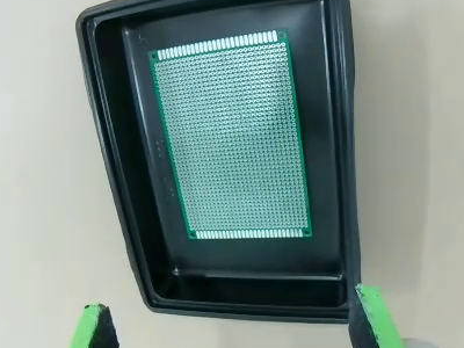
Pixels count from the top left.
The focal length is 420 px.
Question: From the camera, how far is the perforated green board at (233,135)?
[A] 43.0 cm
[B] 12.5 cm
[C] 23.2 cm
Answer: C

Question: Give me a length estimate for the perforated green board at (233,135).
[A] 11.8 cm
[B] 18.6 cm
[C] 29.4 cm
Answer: A

